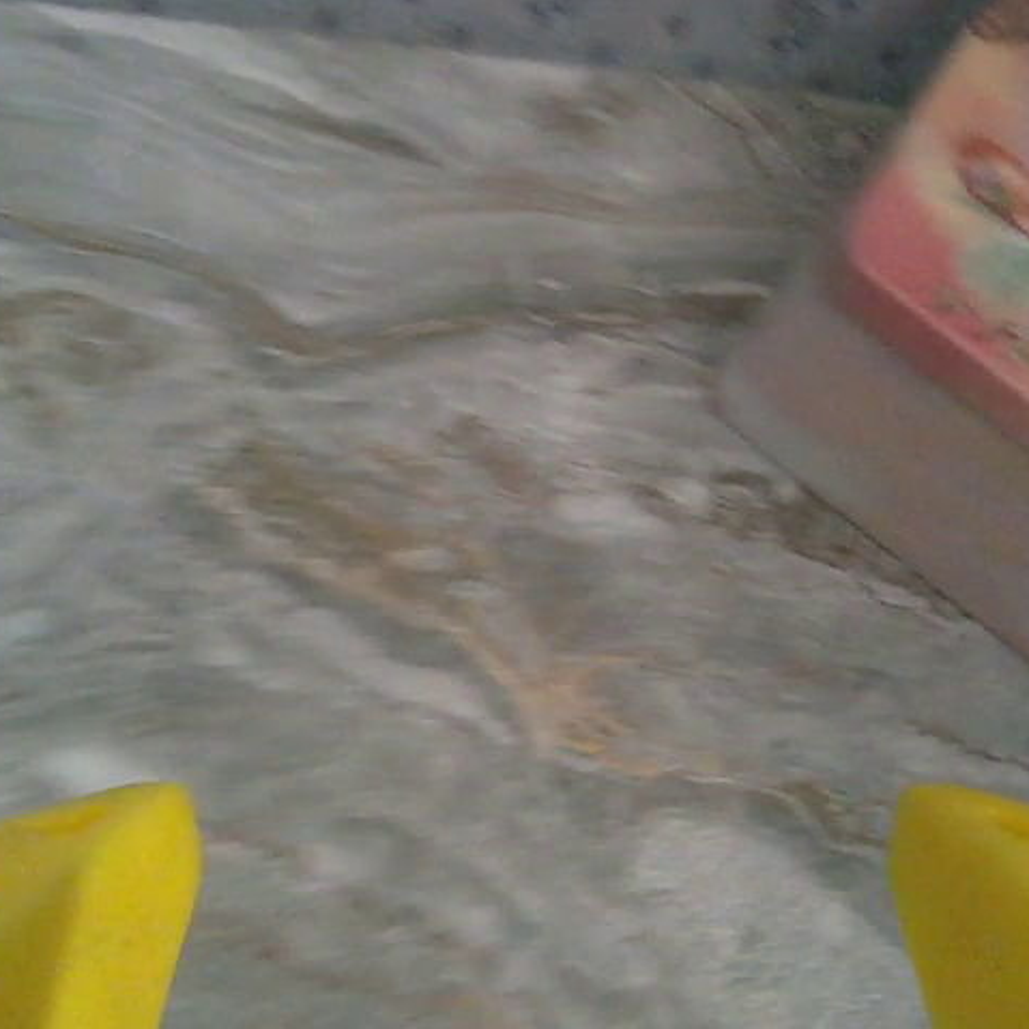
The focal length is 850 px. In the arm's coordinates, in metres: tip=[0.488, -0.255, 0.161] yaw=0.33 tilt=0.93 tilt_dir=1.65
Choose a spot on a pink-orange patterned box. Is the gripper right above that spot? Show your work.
Pink-orange patterned box: at (976, 372)
Going straight down, the gripper lands at: (371, 877)
Offset right in the image ≈ 0.141 m
Offset up in the image ≈ 0.125 m
Image right, in the arm's axes = (cos(yaw), sin(yaw)) = (cos(0.33), sin(0.33)) = (0.946, 0.324)
Image up, in the arm's axes = (-sin(yaw), cos(yaw)) = (-0.324, 0.946)
Move = offset right · image right + offset up · image up = 0.141 · (0.946, 0.324) + 0.125 · (-0.324, 0.946) = (0.093, 0.164) m
New position = tip + move = (0.488, -0.255) + (0.093, 0.164) = (0.581, -0.091) m
Length of the move = √(0.093² + 0.164²) = 0.189 m
Lined up (within 0.02 m)? 0.189 ≥ 0.02, so no
